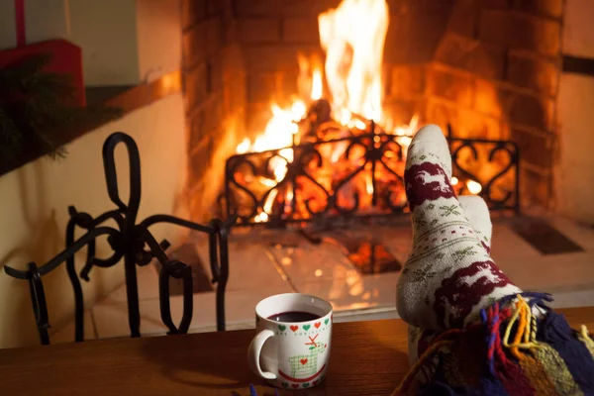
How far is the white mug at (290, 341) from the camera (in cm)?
69.9
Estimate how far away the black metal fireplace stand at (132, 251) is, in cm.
106.6
